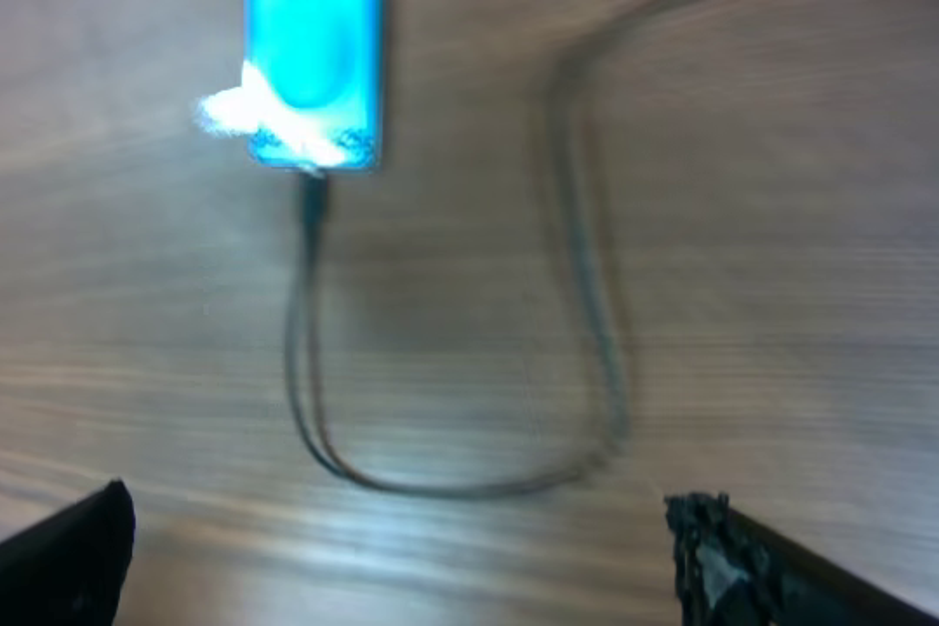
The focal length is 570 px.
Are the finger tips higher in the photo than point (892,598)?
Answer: yes
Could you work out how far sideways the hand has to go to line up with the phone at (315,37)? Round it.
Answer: 4 cm to the left
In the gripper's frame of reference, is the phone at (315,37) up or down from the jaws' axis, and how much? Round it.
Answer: 8 cm up
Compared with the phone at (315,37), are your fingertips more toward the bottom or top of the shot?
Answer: bottom
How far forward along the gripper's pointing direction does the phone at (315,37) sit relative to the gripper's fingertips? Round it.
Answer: around 22 cm
